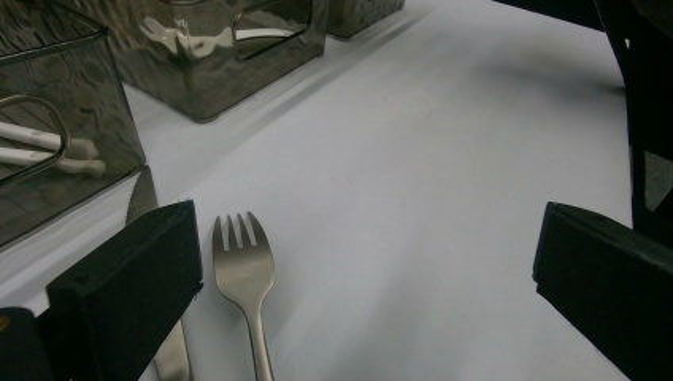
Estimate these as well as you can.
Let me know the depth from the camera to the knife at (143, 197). roughly 18.3 cm
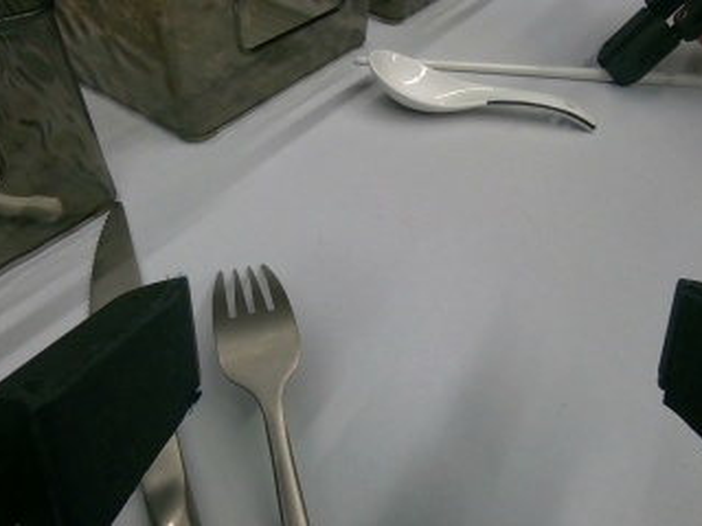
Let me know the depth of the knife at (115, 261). roughly 18.4 cm
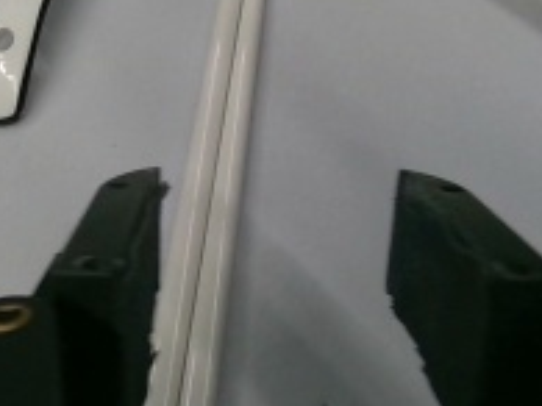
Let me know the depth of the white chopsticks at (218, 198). roughly 13.4 cm
